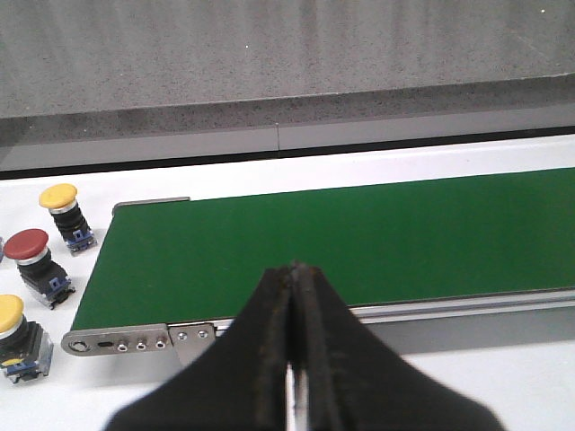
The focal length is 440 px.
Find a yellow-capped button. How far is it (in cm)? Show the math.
Pixel: (58, 197)
Endpoints: (39, 196), (75, 196)
Apparent size = 75 - 39 = 36 px
Physical size ≈ 3.6 cm
Depth = focal length * physical size / apparent size = 440 * 3.6 / 36 = 44.0 cm
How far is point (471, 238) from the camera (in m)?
0.388
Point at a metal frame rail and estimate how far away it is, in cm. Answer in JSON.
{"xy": [135, 338], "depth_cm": 33.5}
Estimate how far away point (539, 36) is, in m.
0.674
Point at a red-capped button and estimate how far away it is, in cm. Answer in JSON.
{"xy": [28, 244], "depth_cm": 40.5}
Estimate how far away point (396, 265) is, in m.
0.368
